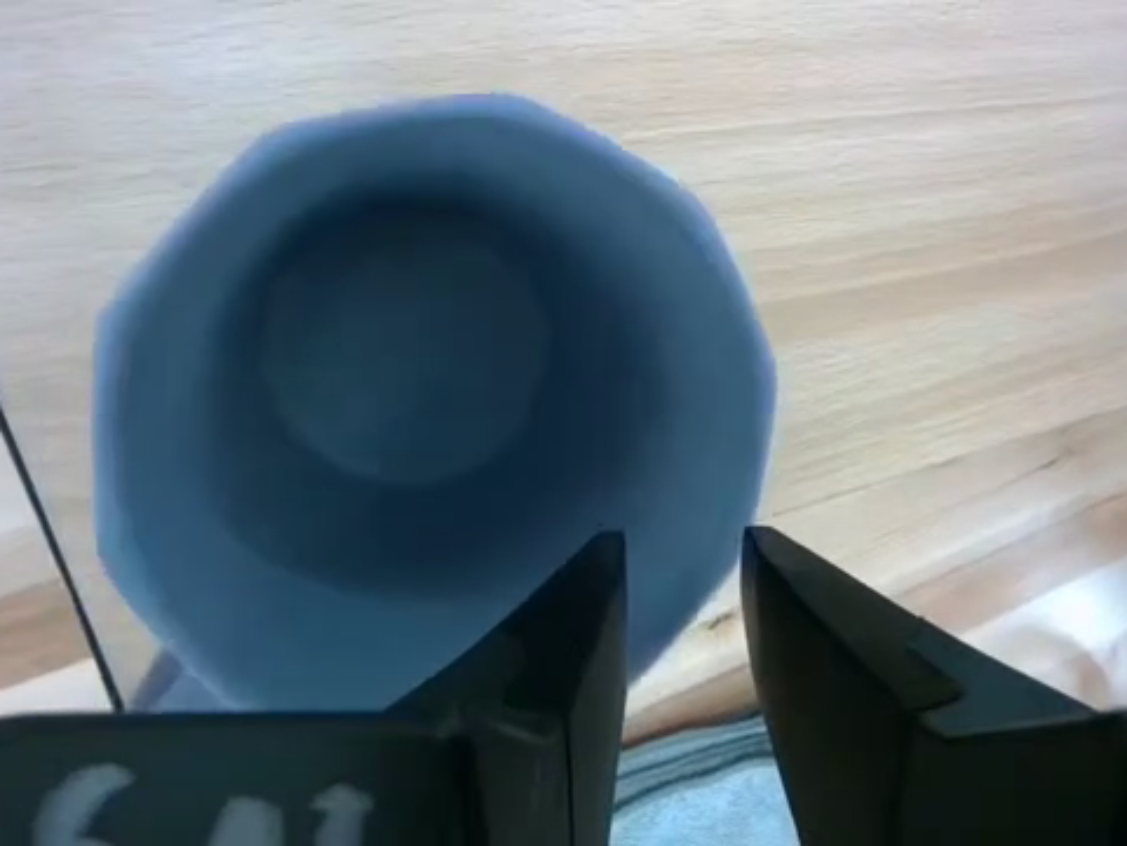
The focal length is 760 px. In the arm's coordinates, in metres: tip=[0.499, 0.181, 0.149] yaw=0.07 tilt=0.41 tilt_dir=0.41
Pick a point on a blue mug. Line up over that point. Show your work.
Blue mug: pixel (428, 400)
Spot straight below the gripper: (547, 458)
Offset right in the image ≈ -0.022 m
Offset up in the image ≈ 0.012 m
Image right, in the arm's axes = (cos(yaw), sin(yaw)) = (cos(0.07), sin(0.07)) = (0.998, 0.070)
Image up, in the arm's axes = (-sin(yaw), cos(yaw)) = (-0.070, 0.998)
Move = offset right × image right + offset up × image up = -0.022 × (0.998, 0.070) + 0.012 × (-0.070, 0.998) = (-0.023, 0.010) m
Goal = tip + move = (0.499, 0.181) + (-0.023, 0.010) = (0.476, 0.191) m
Length of the move = √((-0.023)² + 0.010²) = 0.025 m
Lined up before moving (within 0.02 m)? 0.025 ≥ 0.02, so no
